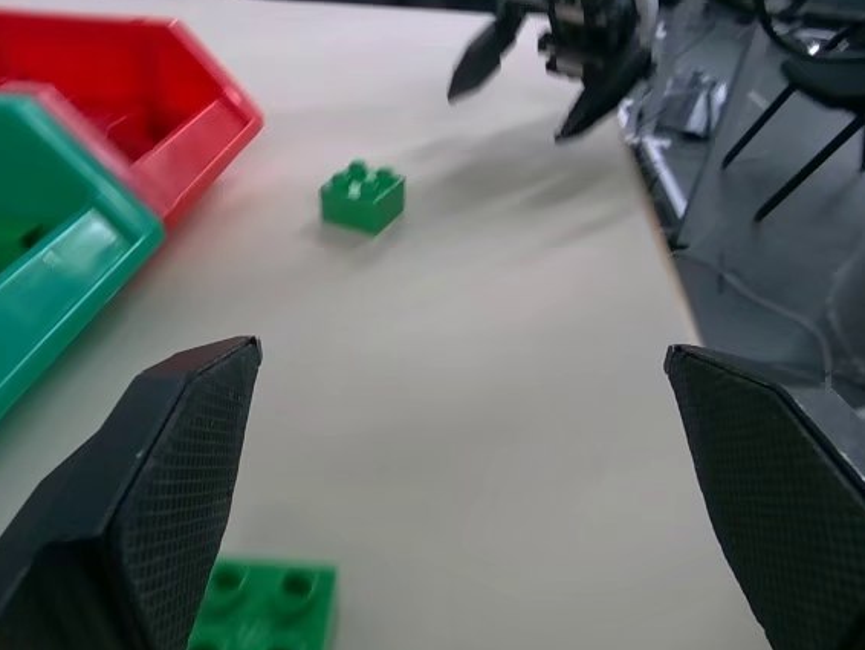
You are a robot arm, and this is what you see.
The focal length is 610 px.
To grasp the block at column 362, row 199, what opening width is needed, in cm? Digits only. 4.1
